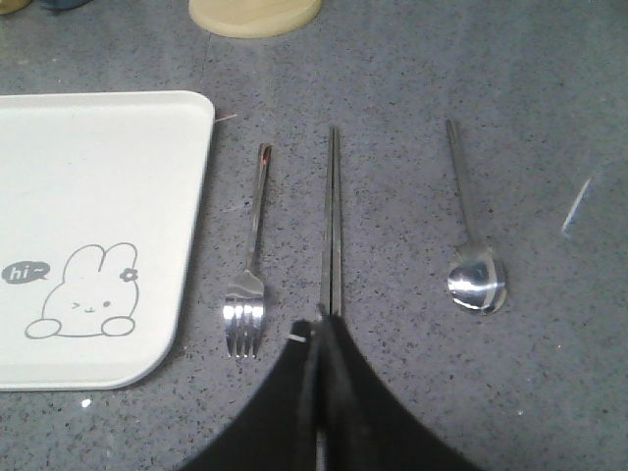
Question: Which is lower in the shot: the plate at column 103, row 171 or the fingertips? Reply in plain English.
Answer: The fingertips are lower in the shot.

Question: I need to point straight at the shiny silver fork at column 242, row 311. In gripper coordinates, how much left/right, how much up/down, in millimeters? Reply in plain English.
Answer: Go 47 mm left and 88 mm down.

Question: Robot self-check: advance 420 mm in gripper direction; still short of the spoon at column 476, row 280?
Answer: no

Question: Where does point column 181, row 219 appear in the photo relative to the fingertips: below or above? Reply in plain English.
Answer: Point column 181, row 219 appears above the fingertips in the photo.

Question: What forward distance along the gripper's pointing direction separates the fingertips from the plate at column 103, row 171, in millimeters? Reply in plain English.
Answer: Approx. 279 mm.

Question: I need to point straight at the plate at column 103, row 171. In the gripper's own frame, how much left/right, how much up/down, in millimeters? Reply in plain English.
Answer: The gripper should go 171 mm left and 26 mm down.

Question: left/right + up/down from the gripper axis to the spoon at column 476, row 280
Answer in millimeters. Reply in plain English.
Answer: Shift 102 mm right and 73 mm down.

